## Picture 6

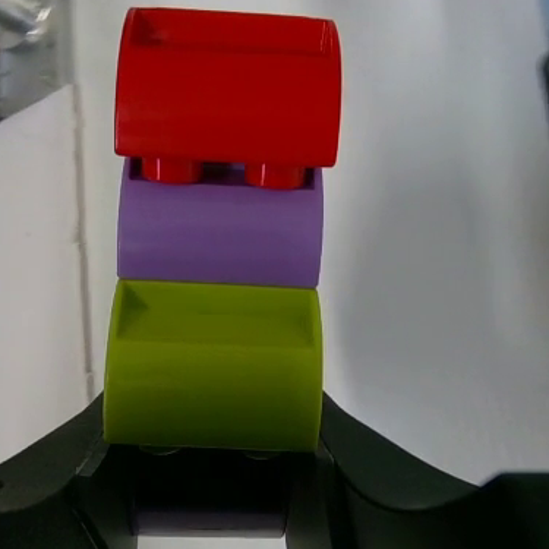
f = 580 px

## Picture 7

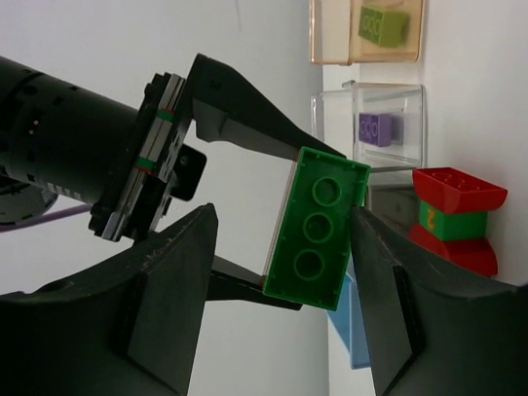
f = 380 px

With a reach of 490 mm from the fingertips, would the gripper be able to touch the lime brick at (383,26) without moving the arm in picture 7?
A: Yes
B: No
A: Yes
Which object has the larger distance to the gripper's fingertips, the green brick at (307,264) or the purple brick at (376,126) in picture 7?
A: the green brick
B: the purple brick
B: the purple brick
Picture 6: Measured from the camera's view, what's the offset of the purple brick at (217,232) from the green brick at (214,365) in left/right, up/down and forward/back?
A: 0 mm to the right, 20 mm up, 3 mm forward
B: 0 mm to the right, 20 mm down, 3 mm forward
A: 0 mm to the right, 20 mm up, 3 mm forward
